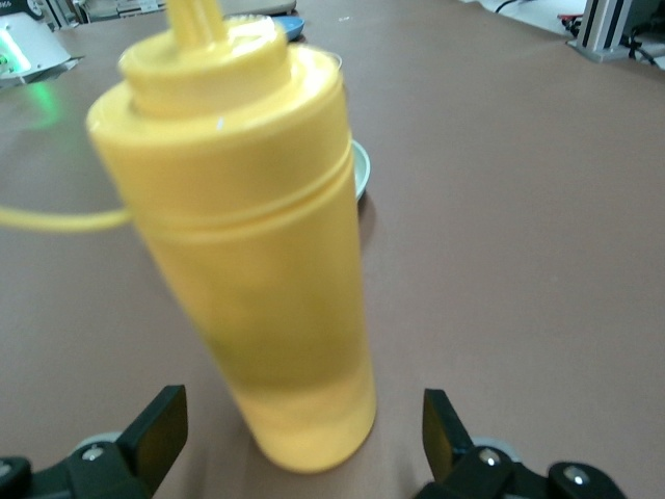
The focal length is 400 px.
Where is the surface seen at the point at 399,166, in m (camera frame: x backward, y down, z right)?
(-0.384, -0.080, 0.062)

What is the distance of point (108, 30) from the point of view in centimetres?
125.8

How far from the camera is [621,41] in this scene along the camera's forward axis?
556 mm

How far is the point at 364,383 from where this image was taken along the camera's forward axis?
0.17 metres

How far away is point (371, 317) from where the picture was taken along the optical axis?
24.7 cm

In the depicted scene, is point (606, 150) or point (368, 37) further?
point (368, 37)

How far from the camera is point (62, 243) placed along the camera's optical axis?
0.35m

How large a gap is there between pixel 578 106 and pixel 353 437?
0.44m

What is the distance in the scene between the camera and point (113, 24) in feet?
4.42

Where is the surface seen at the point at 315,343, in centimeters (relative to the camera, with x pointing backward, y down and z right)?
(-12.4, 2.9, -0.6)

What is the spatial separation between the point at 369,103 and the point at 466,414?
1.383ft

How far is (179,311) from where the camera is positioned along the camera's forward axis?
0.889 feet

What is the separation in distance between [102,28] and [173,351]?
58.67 inches

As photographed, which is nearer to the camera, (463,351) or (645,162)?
(463,351)

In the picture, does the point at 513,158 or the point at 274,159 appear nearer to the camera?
the point at 274,159

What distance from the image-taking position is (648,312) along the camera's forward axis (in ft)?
0.74

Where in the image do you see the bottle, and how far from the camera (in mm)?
(243, 239), 91 mm

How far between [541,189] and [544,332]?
0.498 feet
